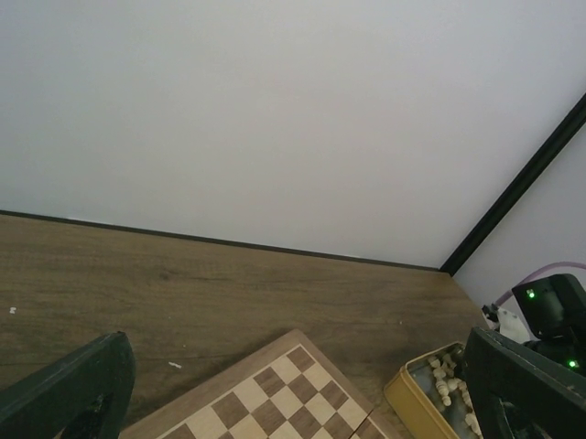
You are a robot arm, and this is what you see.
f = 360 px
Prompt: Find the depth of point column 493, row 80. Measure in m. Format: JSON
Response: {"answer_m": 0.671}

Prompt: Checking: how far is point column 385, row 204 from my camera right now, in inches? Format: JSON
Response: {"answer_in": 30.3}

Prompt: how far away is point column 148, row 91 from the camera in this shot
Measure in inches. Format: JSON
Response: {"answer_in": 19.0}

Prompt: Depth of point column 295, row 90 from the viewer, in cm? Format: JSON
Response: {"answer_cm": 55.2}

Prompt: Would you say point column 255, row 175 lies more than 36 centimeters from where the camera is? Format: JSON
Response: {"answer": true}

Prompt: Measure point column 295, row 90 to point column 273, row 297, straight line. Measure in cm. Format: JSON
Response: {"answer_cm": 33.0}

